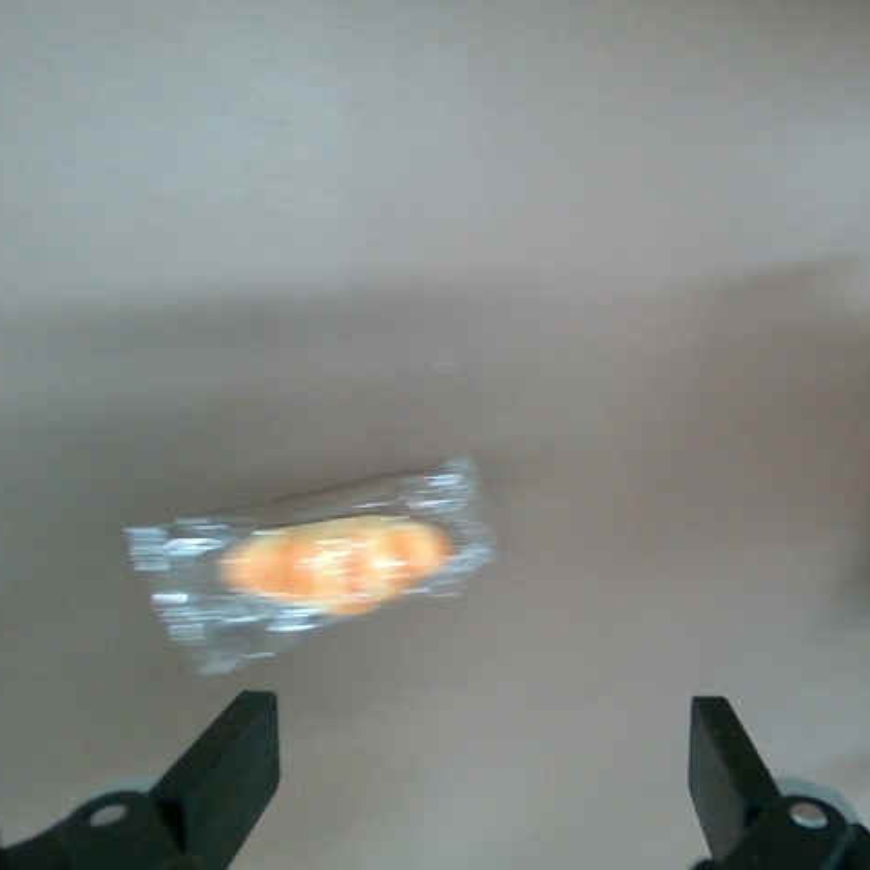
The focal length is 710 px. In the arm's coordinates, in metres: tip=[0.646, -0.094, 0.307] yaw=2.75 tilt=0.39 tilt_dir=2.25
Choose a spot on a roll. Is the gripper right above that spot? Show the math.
Roll: pixel (318, 560)
Where the gripper would land: (338, 375)
Error right in the picture ≈ -0.026 m
Error up in the picture ≈ -0.115 m
Picture right, in the arm's axes = (cos(yaw), sin(yaw)) = (cos(2.75), sin(2.75)) = (-0.924, 0.382)
Picture up, in the arm's axes = (-sin(yaw), cos(yaw)) = (-0.382, -0.924)
Move = error right * picture right + error up * picture up = -0.026 * (-0.924, 0.382) + (-0.115) * (-0.382, -0.924) = (0.068, 0.096) m
New position = tip + move = (0.646, -0.094) + (0.068, 0.096) = (0.714, 0.002) m
Length of the move = sqrt(0.068^2 + 0.096^2) = 0.118 m
Lined up (within 0.02 m)? 0.118 >= 0.02, so no
